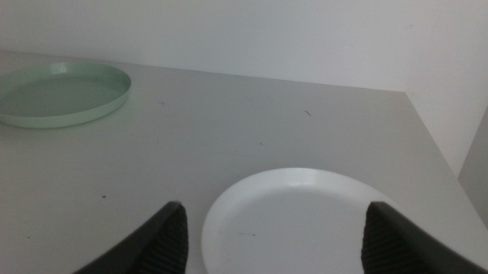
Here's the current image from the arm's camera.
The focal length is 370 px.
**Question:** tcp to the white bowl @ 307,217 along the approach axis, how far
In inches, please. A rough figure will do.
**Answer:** 8 in forward.

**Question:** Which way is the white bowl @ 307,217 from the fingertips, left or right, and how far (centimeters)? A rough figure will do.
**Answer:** It comes to 4 cm right.

